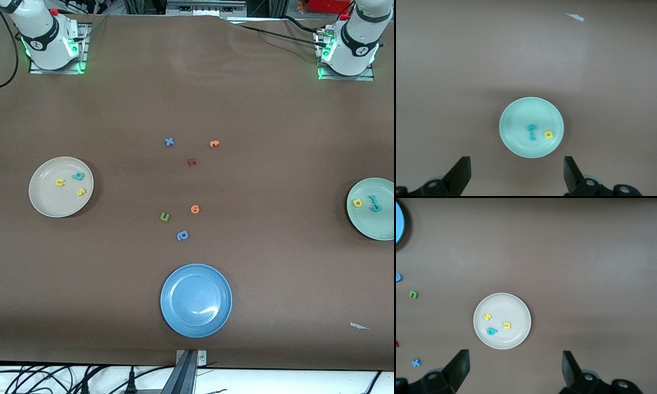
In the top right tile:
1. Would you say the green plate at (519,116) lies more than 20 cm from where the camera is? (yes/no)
yes
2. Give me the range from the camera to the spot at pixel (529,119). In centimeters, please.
approximately 50 cm
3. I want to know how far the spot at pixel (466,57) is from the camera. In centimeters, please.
approximately 48 cm
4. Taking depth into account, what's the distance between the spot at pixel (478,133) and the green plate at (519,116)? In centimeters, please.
approximately 15 cm
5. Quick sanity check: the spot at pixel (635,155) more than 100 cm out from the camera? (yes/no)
no
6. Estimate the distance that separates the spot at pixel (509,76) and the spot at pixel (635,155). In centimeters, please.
approximately 48 cm
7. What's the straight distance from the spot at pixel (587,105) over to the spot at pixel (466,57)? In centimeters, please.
approximately 40 cm
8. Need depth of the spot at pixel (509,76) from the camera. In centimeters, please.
approximately 49 cm
